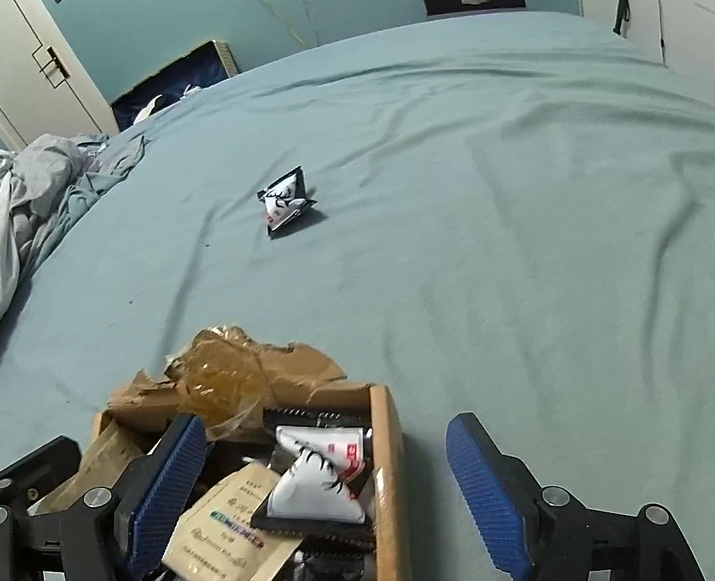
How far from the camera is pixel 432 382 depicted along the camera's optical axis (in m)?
0.238

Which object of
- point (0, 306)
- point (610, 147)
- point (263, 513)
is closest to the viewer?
point (263, 513)

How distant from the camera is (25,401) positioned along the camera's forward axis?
33.1cm

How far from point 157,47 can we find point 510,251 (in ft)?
6.288

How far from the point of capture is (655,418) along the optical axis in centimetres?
17.6

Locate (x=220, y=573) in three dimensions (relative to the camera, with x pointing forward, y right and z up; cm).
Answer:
(12.4, -5.5, -11.7)

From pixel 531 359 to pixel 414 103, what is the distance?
371 millimetres

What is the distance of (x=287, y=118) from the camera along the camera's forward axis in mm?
546

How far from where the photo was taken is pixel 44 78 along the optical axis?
141.8 centimetres

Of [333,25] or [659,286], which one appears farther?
[333,25]

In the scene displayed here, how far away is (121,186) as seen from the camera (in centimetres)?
61.4

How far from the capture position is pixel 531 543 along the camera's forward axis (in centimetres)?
6.0

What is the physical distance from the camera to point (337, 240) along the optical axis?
13.46 inches

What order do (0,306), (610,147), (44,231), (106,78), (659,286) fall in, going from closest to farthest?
(659,286), (610,147), (0,306), (44,231), (106,78)

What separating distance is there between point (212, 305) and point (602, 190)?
0.366 metres

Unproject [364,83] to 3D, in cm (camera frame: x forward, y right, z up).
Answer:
(54.9, 1.6, 32.1)

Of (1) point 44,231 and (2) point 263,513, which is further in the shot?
(1) point 44,231

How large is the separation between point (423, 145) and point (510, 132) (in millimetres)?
97

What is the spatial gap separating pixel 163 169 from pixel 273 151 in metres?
0.238

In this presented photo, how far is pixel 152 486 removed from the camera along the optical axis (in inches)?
2.82

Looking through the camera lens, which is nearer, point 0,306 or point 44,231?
point 0,306

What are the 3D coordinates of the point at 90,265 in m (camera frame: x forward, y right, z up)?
(0.463, -0.375, 0.042)

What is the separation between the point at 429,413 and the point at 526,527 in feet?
0.542
